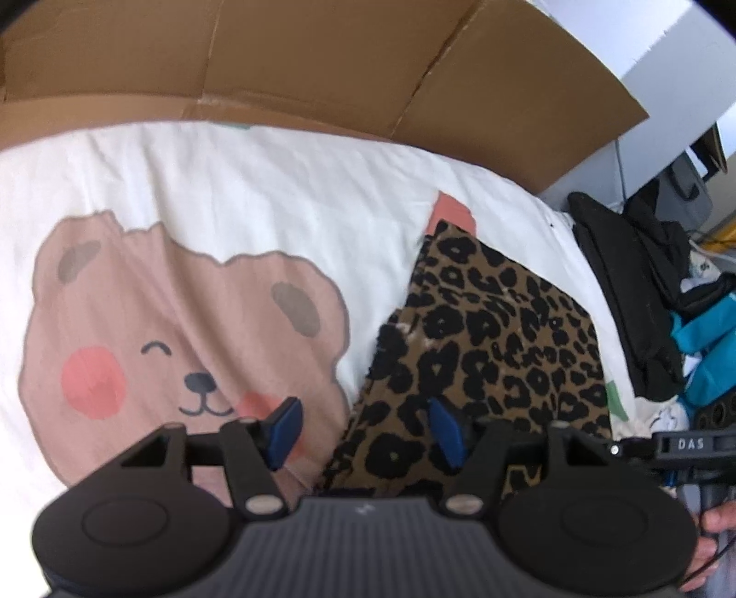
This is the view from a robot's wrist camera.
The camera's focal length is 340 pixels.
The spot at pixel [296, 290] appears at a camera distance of 19.6 centimeters.
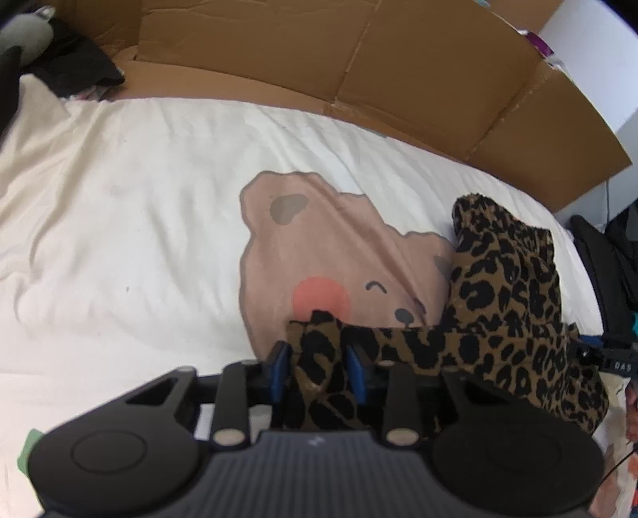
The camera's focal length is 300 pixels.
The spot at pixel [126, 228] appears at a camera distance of 15.3 centimeters.
